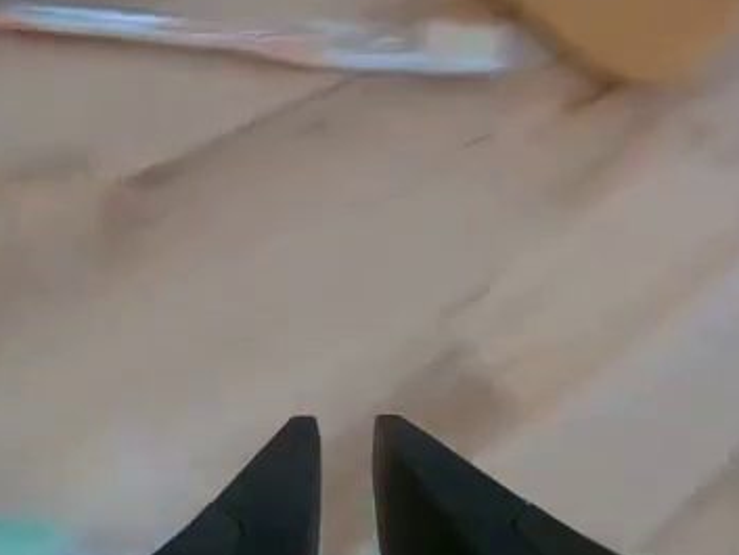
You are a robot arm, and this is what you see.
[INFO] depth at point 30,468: 6.4 inches.
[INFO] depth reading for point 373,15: 10.4 inches.
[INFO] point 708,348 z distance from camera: 8.9 inches.
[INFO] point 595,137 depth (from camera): 10.2 inches.
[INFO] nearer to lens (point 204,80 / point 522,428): Point 522,428.
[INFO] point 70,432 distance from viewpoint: 6.7 inches.
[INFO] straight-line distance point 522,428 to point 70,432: 5.0 inches.
